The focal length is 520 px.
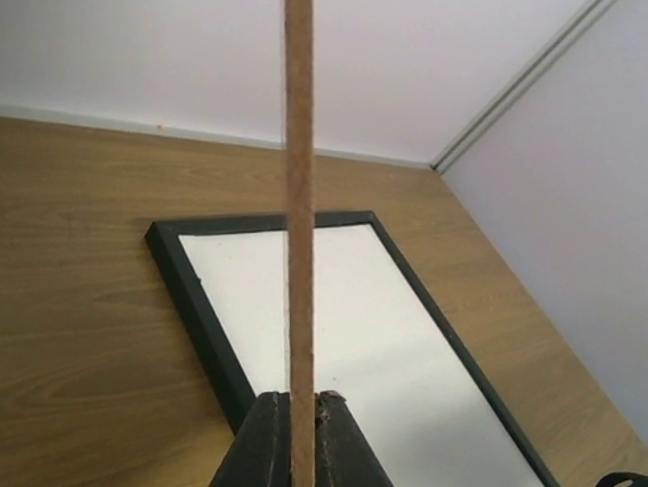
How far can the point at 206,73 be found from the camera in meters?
0.61

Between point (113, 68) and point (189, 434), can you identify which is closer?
point (189, 434)

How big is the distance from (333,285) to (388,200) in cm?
29.7

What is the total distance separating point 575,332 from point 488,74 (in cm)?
48.4

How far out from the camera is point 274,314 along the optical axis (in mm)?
512

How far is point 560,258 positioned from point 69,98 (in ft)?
2.74

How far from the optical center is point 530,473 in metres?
0.59

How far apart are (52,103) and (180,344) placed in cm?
30.6

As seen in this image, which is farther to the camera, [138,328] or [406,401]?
[406,401]

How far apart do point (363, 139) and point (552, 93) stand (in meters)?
0.37

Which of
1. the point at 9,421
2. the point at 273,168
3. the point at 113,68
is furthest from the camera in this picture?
the point at 273,168

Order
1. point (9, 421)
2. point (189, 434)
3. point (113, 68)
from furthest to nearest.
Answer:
point (113, 68) → point (189, 434) → point (9, 421)

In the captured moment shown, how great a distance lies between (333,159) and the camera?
835mm

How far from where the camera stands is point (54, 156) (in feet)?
1.62

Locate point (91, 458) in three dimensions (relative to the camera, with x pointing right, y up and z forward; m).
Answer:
(-0.157, -0.146, 0.343)

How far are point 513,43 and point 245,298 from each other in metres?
0.68

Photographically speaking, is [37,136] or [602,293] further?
[602,293]

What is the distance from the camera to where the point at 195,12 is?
53.9cm

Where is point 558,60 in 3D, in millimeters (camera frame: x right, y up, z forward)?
(424, 332, 950)

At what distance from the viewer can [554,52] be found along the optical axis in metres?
0.94

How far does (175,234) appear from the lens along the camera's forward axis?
1.611 feet

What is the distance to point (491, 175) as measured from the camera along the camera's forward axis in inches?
41.02

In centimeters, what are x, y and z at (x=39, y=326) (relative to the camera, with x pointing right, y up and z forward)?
(-21.4, -6.2, 37.8)
